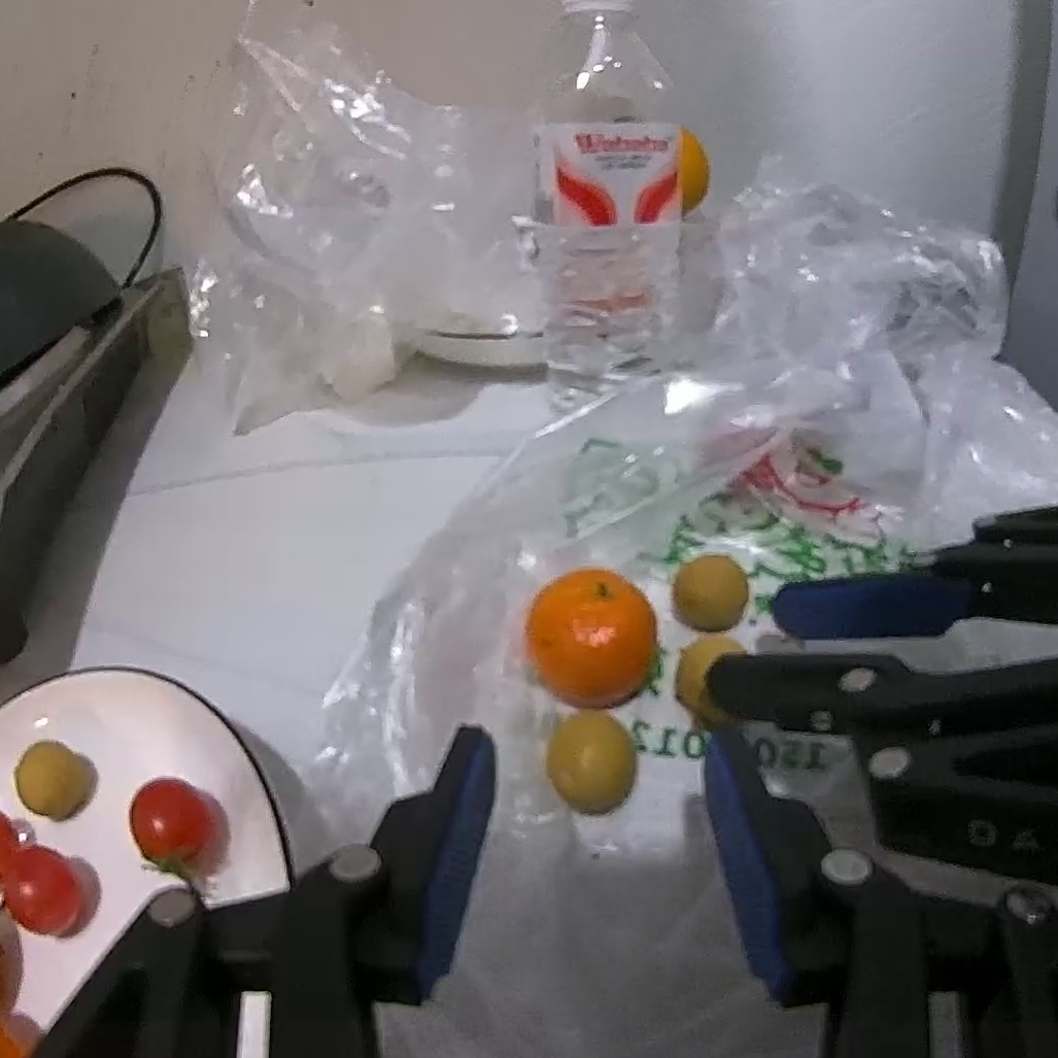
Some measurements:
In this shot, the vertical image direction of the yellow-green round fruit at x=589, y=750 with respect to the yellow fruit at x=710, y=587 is down.
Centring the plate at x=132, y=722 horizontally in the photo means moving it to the right.
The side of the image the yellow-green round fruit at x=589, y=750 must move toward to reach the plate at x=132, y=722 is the left.
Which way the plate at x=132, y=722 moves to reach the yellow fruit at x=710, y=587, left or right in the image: right.
